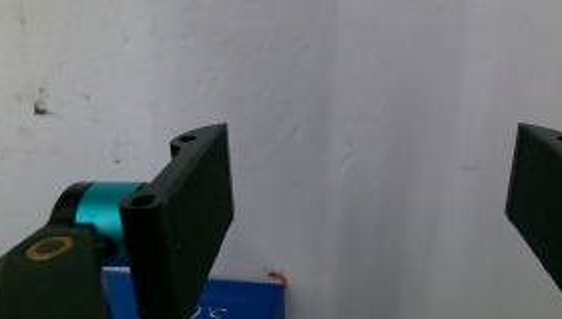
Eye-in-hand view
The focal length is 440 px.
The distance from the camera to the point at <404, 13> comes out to 17.1 cm.
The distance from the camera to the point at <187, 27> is 19.2 cm.
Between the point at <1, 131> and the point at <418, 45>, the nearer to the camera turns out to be the point at <418, 45>.
